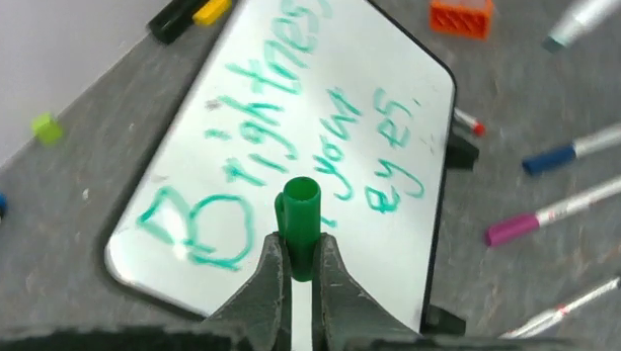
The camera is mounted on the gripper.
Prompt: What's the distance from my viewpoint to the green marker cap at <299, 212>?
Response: roughly 126 mm

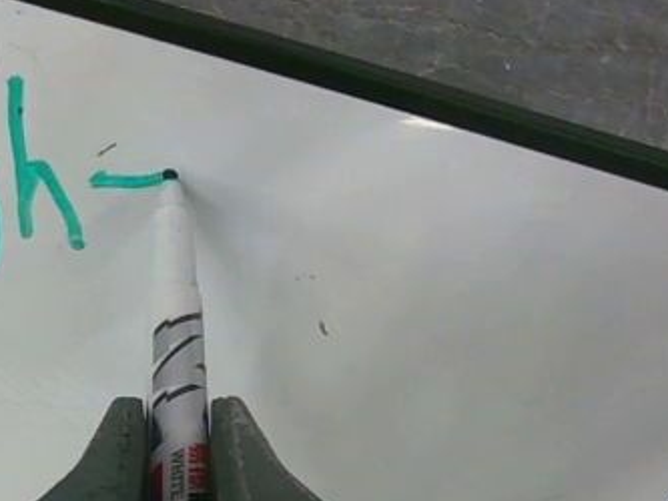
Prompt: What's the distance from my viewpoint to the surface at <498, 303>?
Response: roughly 188 mm

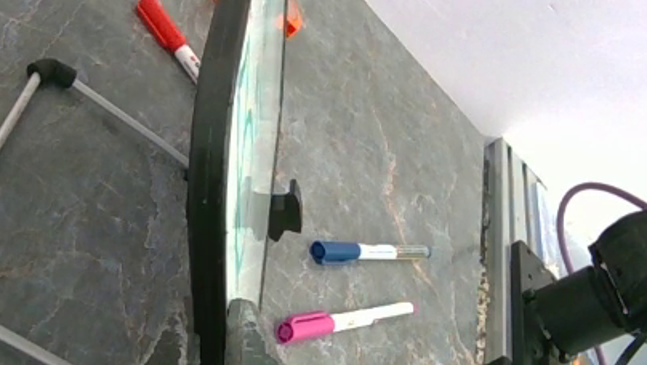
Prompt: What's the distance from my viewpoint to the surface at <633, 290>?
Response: roughly 549 mm

